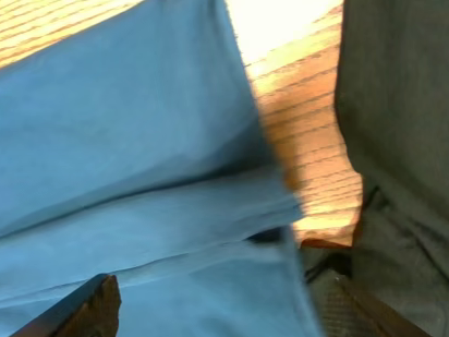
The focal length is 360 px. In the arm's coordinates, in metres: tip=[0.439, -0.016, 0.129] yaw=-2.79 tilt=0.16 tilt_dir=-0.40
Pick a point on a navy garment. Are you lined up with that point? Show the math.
Navy garment: at (86, 167)
Spot straight below the gripper: (246, 154)
Gap right in the picture ≈ -0.108 m
Gap up in the picture ≈ -0.015 m
Picture right, in the arm's axes = (cos(yaw), sin(yaw)) = (cos(-2.79), sin(-2.79)) = (-0.939, -0.344)
Picture up, in the arm's axes = (-sin(yaw), cos(yaw)) = (0.344, -0.939)
Move = gap right * picture right + gap up * picture up = -0.108 * (-0.939, -0.344) + (-0.015) * (0.344, -0.939) = (0.096, 0.051) m
New position = tip + move = (0.439, -0.016) + (0.096, 0.051) = (0.535, 0.035) m
Length of the move = sqrt(0.096^2 + 0.051^2) = 0.109 m
Lined up (within 0.02 m)? 0.109 >= 0.02, so no
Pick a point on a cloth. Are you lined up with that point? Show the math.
Cloth: at (447, 36)
Spot straight below the gripper: (246, 154)
Gap right in the picture ≈ 0.101 m
Gap up in the picture ≈ 0.068 m
Picture right, in the arm's axes = (cos(yaw), sin(yaw)) = (cos(-2.79), sin(-2.79)) = (-0.939, -0.344)
Picture up, in the arm's axes = (-sin(yaw), cos(yaw)) = (0.344, -0.939)
Move = gap right * picture right + gap up * picture up = 0.101 * (-0.939, -0.344) + 0.068 * (0.344, -0.939) = (-0.071, -0.099) m
New position = tip + move = (0.439, -0.016) + (-0.071, -0.099) = (0.368, -0.115) m
Length of the move = sqrt((-0.071)^2 + (-0.099)^2) = 0.122 m
Lined up (within 0.02 m)? 0.122 >= 0.02, so no
